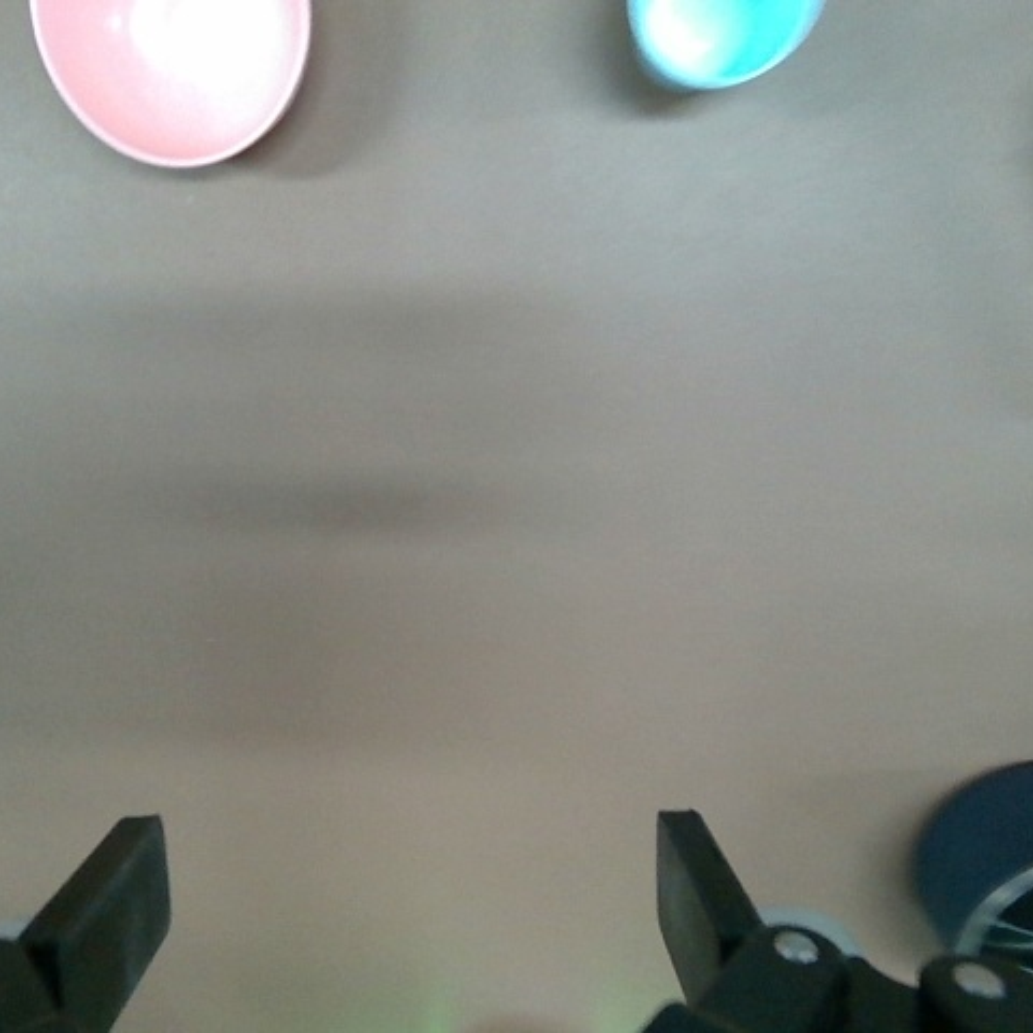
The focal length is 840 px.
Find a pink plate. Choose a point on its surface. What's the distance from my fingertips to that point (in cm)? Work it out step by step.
Where the fingertips would meet: at (415, 823), depth ≈ 16.4 cm
Pink plate: at (179, 80), depth ≈ 44.3 cm
Ahead = object depth - fingertip depth = 44.3 - 16.4 = 27.9 cm
Right of the fingertips ≈ -14.5 cm
Down from the fingertips ≈ -29.5 cm
Distance = √(ahead² + right² + down²) = √(27.9² + (-14.5)² + (-29.5)²) = 43.1 cm
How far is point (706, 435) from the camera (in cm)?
48.4
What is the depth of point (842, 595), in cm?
50.7
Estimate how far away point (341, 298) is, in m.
0.480
